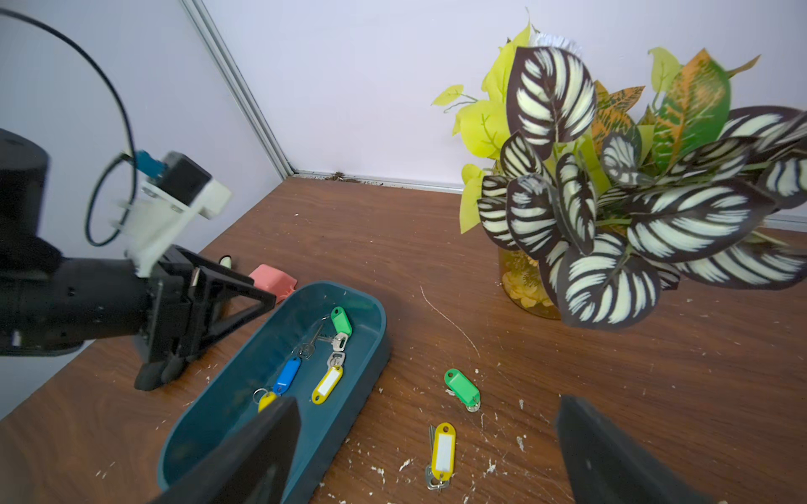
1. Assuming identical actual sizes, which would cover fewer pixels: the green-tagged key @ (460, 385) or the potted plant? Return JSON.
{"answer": "the green-tagged key"}
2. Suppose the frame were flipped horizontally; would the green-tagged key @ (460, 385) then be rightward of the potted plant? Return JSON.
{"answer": "yes"}
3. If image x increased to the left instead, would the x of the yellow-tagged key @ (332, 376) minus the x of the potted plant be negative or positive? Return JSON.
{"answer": "positive"}
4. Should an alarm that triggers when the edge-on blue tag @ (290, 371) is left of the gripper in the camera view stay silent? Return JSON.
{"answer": "no"}
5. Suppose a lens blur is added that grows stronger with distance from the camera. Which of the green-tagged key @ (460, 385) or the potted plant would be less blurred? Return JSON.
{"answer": "the potted plant"}
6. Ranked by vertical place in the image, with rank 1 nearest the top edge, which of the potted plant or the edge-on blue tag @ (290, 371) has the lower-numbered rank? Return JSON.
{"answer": "the potted plant"}
